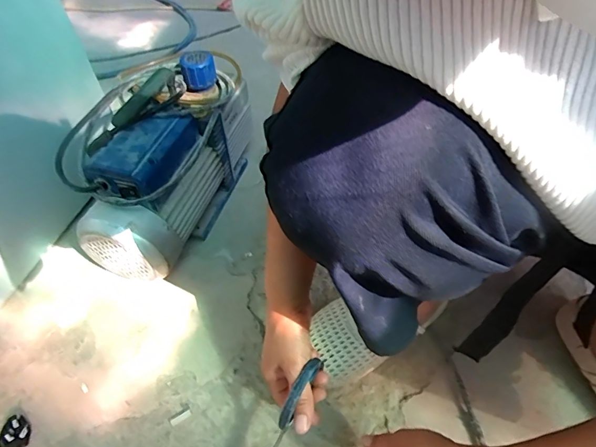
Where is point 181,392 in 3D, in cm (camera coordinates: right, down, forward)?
(-15.4, 22.3, 51.0)

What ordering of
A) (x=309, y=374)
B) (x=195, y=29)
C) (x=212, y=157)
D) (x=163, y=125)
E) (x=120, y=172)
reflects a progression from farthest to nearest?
1. (x=195, y=29)
2. (x=212, y=157)
3. (x=163, y=125)
4. (x=120, y=172)
5. (x=309, y=374)

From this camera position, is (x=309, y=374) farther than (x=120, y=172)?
No

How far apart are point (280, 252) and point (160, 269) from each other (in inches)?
9.31

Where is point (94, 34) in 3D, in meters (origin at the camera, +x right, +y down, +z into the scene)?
(-0.598, -0.554, 1.134)

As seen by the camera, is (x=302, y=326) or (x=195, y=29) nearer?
(x=302, y=326)

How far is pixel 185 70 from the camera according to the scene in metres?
0.636

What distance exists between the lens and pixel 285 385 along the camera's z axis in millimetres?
423

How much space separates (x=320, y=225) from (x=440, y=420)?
40.7cm

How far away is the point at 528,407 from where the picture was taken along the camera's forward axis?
0.487 m

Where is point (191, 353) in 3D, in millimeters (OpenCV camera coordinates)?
(-150, 182, 542)

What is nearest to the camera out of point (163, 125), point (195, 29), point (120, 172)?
point (120, 172)

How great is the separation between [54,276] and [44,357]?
136mm

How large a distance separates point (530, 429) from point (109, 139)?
67.2 cm

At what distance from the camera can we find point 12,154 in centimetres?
55.6

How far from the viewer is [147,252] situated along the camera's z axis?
1.769 ft

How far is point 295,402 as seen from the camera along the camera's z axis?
14.83 inches

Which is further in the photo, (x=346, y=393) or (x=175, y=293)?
(x=175, y=293)

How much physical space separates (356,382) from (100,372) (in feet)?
1.131

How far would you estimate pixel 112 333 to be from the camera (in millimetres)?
562

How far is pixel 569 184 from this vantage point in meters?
0.166

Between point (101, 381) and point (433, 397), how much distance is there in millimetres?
436

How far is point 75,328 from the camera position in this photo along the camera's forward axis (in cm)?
57.1
